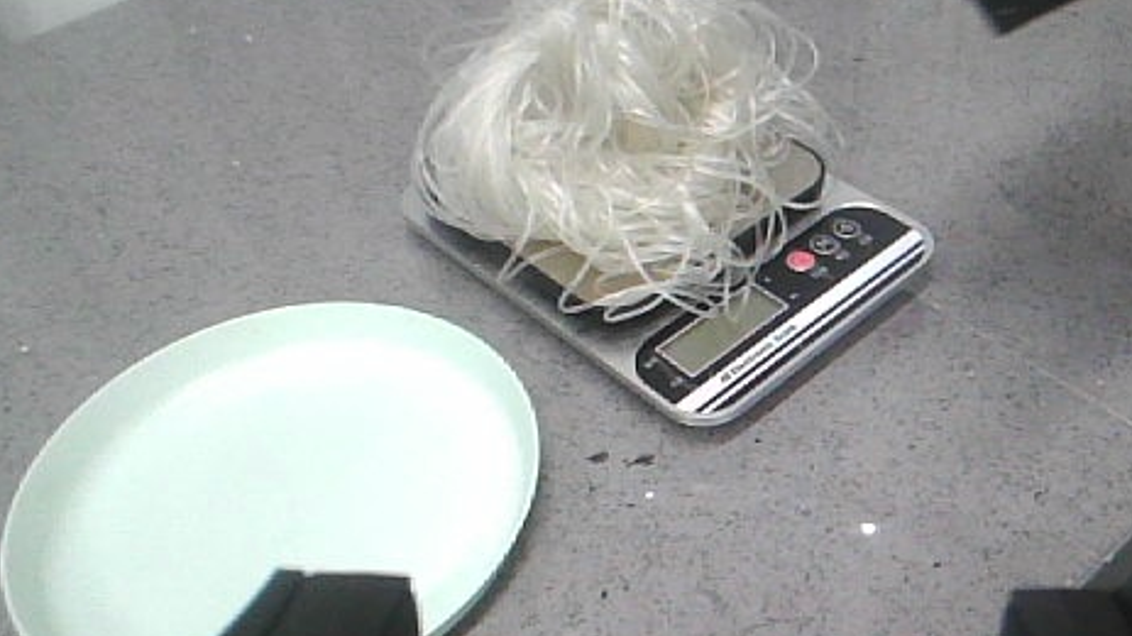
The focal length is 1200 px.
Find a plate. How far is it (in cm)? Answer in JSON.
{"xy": [301, 436], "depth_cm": 46.1}
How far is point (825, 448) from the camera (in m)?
0.449
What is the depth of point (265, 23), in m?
0.696
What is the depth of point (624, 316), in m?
0.459
